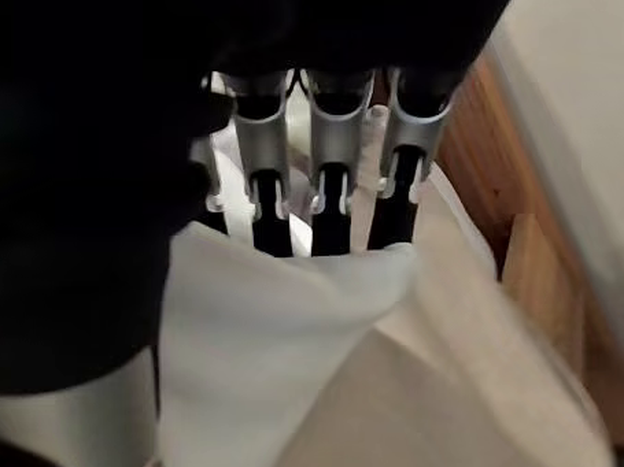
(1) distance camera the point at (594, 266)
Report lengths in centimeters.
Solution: 65.6 centimeters.
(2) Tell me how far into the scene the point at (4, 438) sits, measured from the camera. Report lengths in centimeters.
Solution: 6.8 centimeters.
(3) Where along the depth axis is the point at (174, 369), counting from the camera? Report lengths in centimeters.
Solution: 10.9 centimeters.
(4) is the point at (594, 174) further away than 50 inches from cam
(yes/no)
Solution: No.
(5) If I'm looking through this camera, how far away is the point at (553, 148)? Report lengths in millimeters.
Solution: 598 millimeters.
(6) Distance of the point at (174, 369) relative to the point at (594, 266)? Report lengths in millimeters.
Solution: 710 millimeters.
